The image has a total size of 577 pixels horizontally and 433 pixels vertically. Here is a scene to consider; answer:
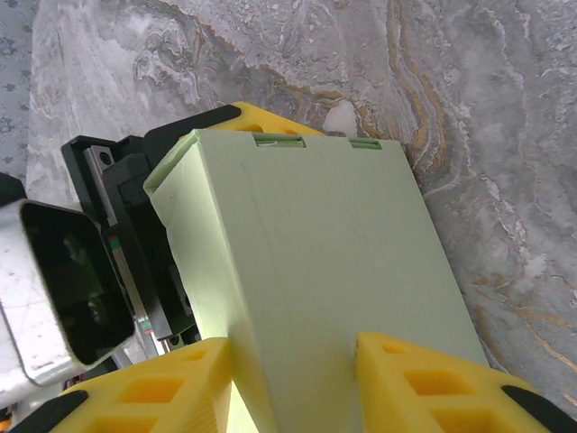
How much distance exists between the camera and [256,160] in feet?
0.320

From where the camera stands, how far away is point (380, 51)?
0.532 ft

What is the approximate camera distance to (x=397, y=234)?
0.419 feet

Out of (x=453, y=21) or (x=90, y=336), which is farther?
(x=453, y=21)

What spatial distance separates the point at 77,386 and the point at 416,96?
154mm

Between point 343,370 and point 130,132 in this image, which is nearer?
point 343,370

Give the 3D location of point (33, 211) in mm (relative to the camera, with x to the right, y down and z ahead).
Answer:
(-62, -1, 85)

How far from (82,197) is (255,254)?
0.305ft

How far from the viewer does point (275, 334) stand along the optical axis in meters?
0.084

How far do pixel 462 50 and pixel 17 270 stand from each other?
0.536 feet

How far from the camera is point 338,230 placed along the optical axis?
109 mm

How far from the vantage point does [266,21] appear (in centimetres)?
20.5

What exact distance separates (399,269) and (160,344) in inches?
3.81

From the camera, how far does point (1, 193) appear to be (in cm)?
8.2

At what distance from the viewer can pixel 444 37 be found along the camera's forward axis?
144mm

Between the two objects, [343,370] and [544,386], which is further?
[544,386]

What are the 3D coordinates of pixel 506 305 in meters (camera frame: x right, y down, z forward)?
(0.085, 0.035, 0.136)

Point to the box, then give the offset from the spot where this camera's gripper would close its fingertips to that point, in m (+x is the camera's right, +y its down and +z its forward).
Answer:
[315, 253], offset (0.006, -0.025, 0.007)
